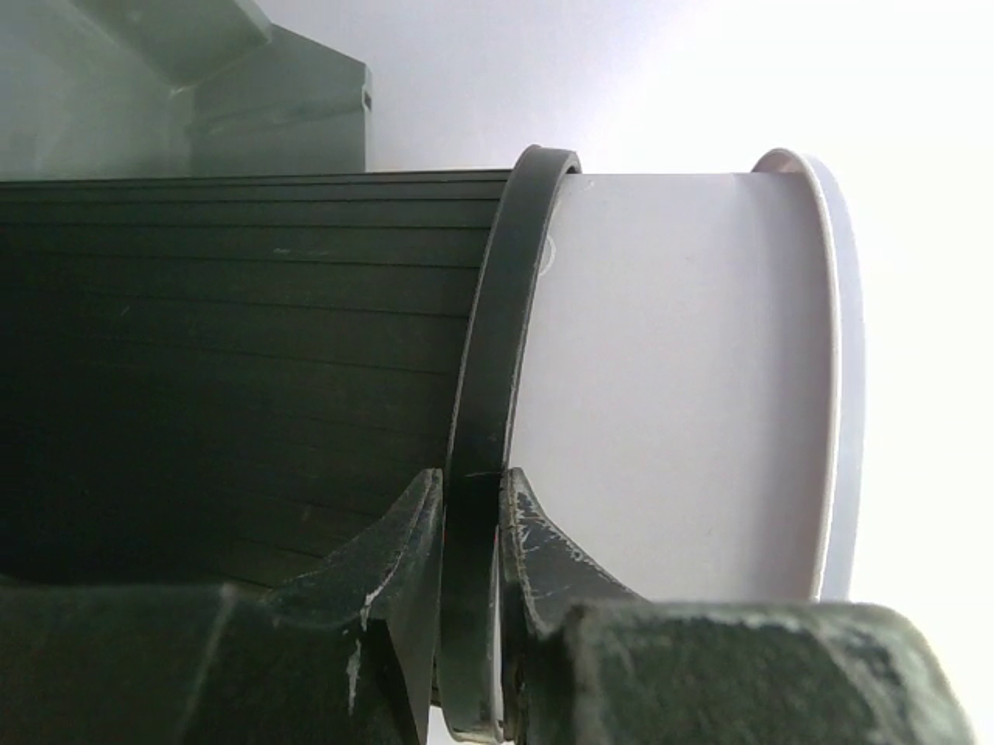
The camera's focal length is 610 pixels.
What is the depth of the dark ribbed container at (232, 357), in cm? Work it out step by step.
True size ≈ 12.8 cm
Opposite edges: (253, 179), (253, 585)
Size in pixels = 585 − 179 = 406 px
Depth = focal length × true size / size in pixels = 610 × 12.8 / 406 = 19.2 cm
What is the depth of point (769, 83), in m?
0.448
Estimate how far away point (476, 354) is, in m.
0.141
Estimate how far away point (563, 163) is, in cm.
16.8
